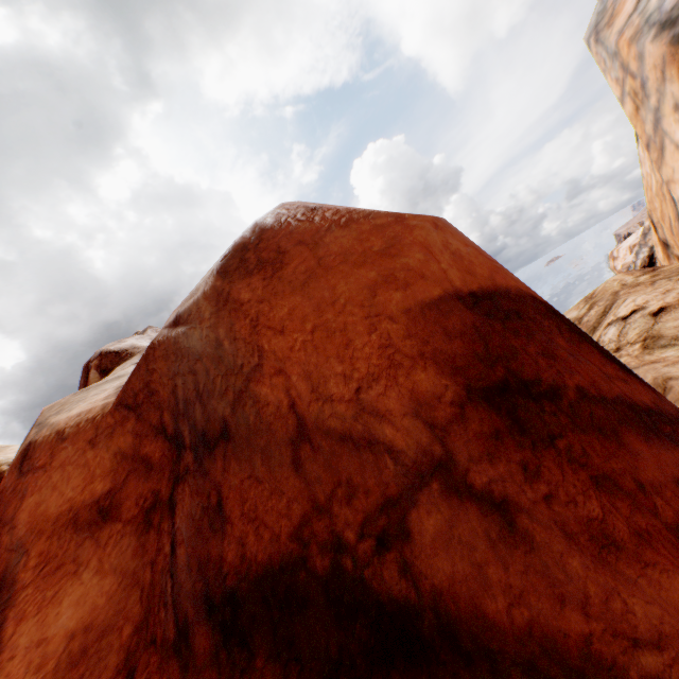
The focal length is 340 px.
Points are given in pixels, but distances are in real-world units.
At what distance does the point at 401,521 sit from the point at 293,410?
814 millimetres

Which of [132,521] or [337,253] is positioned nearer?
[337,253]

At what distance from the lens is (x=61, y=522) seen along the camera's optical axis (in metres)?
3.49

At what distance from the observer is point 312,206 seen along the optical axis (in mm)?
2650

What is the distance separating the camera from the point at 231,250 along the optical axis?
251cm

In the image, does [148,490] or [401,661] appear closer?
[401,661]

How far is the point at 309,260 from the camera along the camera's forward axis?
7.00 feet

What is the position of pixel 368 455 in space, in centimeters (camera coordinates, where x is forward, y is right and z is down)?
(163, 14, 56)

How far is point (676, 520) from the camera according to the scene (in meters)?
1.07

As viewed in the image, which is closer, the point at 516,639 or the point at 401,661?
the point at 516,639

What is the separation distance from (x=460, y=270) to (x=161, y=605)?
3.05 m

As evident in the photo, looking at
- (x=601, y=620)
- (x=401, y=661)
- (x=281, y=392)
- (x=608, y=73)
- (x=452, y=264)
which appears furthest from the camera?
(x=608, y=73)

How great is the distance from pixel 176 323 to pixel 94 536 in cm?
229

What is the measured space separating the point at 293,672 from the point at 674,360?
10.5m

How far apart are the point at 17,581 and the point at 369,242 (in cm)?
467

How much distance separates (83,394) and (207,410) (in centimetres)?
442

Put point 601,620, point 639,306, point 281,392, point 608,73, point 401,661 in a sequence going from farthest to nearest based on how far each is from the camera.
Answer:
point 639,306, point 608,73, point 281,392, point 401,661, point 601,620

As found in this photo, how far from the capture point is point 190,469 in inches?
101

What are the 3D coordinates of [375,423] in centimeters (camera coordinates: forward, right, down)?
(163, 17, 40)

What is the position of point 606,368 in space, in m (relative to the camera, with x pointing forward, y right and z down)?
(1.54, 1.21, 0.13)

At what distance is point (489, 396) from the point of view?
55.2 inches

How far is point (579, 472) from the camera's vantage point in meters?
1.19

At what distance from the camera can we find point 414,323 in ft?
5.39
